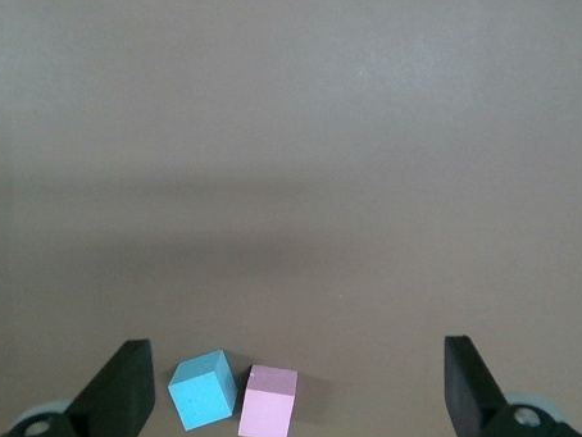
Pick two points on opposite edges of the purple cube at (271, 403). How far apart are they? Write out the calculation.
True span: about 5.7 cm
Edge pixels: (245, 399), (292, 408)
Span in pixels = sqrt((292 - 245)^2 + (408 - 399)^2) = 48 px
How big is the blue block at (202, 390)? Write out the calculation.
True span: about 7.8 cm
Edge pixels: (192, 359), (213, 421)
Span in pixels = sqrt((213 - 192)^2 + (421 - 359)^2) = 65 px
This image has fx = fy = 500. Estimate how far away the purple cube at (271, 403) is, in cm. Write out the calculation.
Distance = focal length * true span / span in pixels = 500 * 5.7 / 48 = 59.4 cm
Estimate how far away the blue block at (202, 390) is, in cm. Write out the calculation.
Distance = focal length * true span / span in pixels = 500 * 7.8 / 65 = 60.0 cm
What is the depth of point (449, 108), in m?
0.611
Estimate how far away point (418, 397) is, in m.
0.653
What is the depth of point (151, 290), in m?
0.631
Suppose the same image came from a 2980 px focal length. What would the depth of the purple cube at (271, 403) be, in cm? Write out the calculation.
Distance = focal length * true span / span in pixels = 2980 * 5.7 / 48 = 353.9 cm
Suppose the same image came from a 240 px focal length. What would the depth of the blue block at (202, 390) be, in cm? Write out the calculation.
Distance = focal length * true span / span in pixels = 240 * 7.8 / 65 = 28.8 cm
